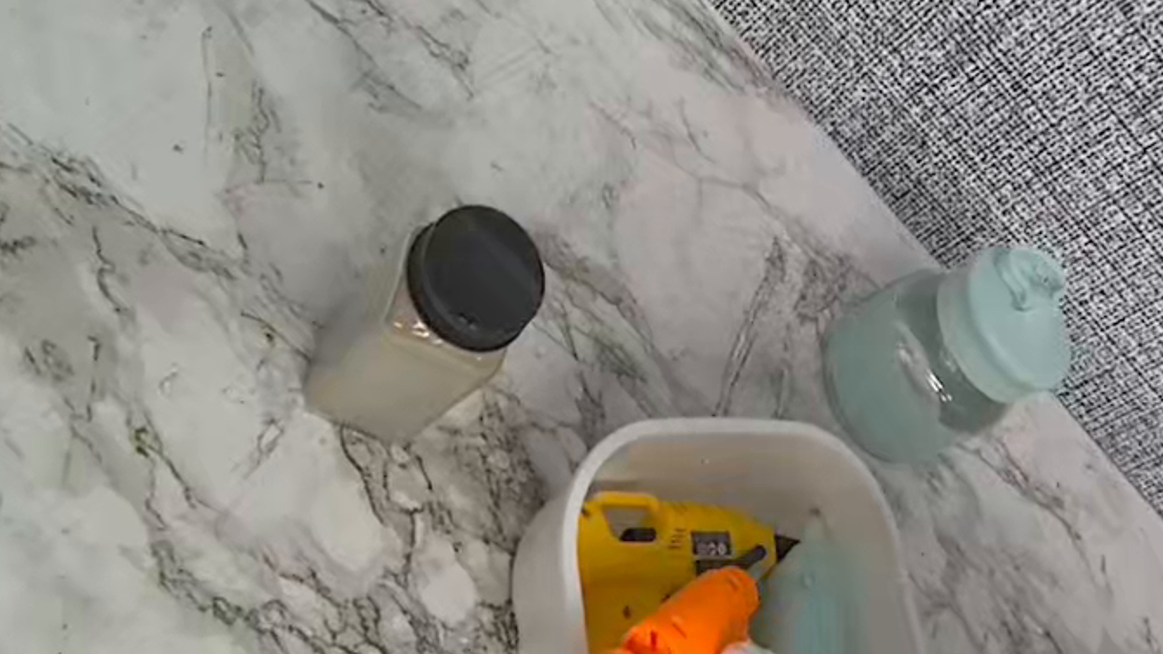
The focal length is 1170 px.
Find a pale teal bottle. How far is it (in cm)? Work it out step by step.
Location: (945, 346)
Edges: (910, 278), (995, 423)
Size in pixels = √((995 - 910)² + (423 - 278)²) = 168 px
Physical size ≈ 7.4 cm
Distance = focal length · physical size / size in pixels = 1170 · 7.4 / 168 = 51.5 cm
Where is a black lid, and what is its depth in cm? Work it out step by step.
Location: (471, 259)
Edges: (426, 228), (523, 324)
Size in pixels = √((523 - 426)² + (324 - 228)²) = 136 px
Physical size ≈ 4.1 cm
Distance = focal length · physical size / size in pixels = 1170 · 4.1 / 136 = 35.3 cm
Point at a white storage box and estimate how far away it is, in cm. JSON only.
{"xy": [771, 467], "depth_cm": 48.6}
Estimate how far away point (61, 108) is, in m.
0.413
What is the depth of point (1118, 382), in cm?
70.7
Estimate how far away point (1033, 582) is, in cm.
62.7
